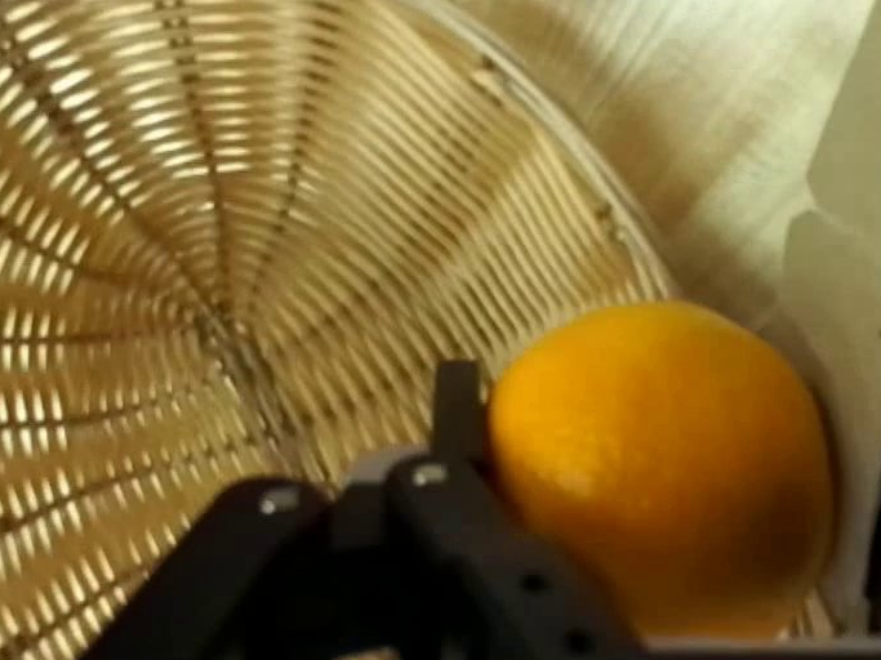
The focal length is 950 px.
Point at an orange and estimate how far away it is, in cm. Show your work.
Pixel: (659, 444)
Edges: (543, 338), (810, 588)
Apparent size = sqrt((810 - 543)^2 + (588 - 338)^2) = 366 px
Actual size ≈ 5.2 cm
Depth = focal length * actual size / apparent size = 950 * 5.2 / 366 = 13.5 cm
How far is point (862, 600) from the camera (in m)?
0.134
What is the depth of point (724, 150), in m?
0.190
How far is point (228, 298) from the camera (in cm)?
25.3
